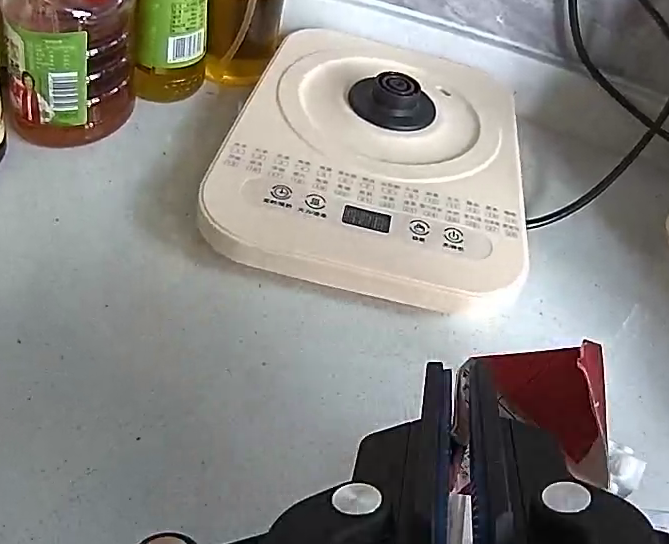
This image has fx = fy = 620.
**Question:** Say how far the red wrapper near x=549, y=400 is from the spot at pixel x=660, y=218. [millimeters] Number only.
**Answer:** 344

**Question:** In this picture, how far from the camera is the red wrapper near x=549, y=400 (millimeters)? Number only.
**Answer:** 115

**Question:** How far from the camera would you say the spot at pixel x=660, y=506 is (millimeters)? Number only.
**Answer:** 245

**Question:** Taking the spot at pixel x=146, y=265 as the reference, how far behind it is the spot at pixel x=660, y=218 in depth (millimeters)? Number only.
**Answer:** 101

**Question:** Distance from the spot at pixel x=115, y=79 to the spot at pixel x=227, y=206 (millimeters)? Number only.
**Answer:** 116

**Question:** Which has the lower depth value, the spot at pixel x=227, y=206 or the spot at pixel x=565, y=528?
**Answer:** spot at pixel x=565, y=528

